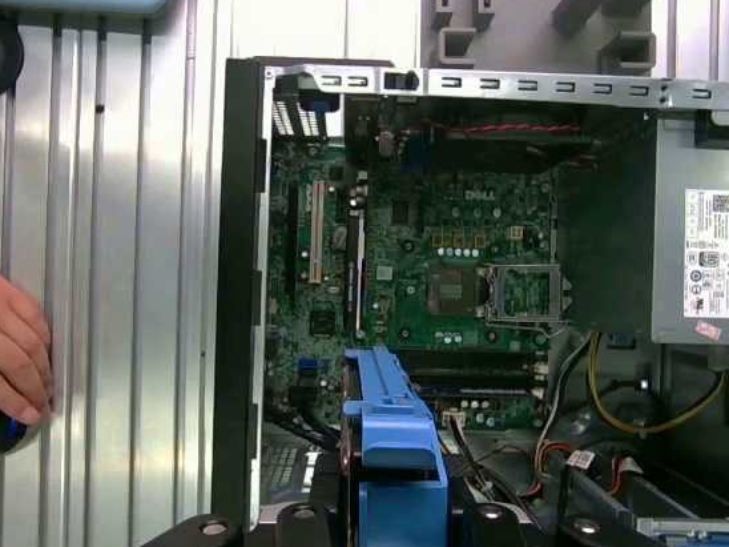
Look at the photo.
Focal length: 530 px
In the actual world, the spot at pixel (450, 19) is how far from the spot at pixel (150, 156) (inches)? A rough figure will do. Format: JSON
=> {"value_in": 11}
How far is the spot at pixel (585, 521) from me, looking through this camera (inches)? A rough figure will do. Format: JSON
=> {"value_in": 4}
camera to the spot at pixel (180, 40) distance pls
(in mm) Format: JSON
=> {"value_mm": 471}
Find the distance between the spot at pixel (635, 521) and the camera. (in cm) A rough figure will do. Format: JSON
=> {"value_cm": 32}
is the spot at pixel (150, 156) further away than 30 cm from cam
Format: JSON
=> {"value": true}
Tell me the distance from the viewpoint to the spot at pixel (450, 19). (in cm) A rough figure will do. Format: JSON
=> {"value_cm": 46}
